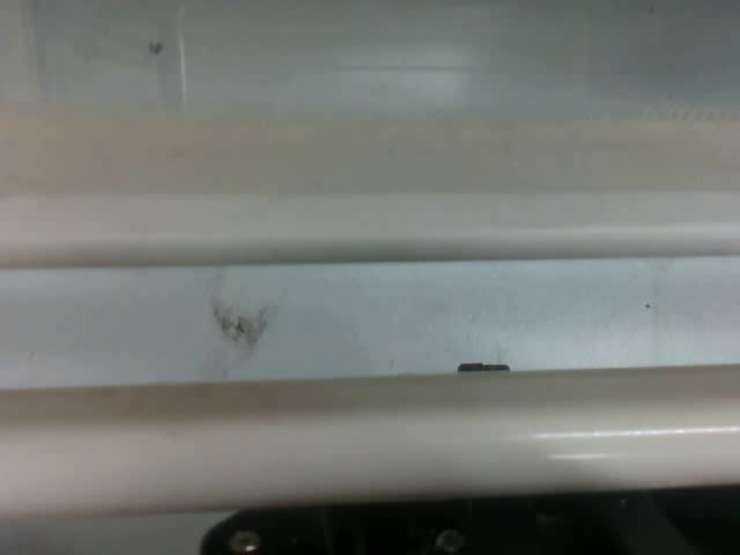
| shallower of the handle at pixel 370,434 and pixel 715,302 | handle at pixel 370,434 |
| pixel 352,60 distance from lens (centimeters) | 30.7 |
| depth of pixel 504,355 (centimeters) | 26.3 |
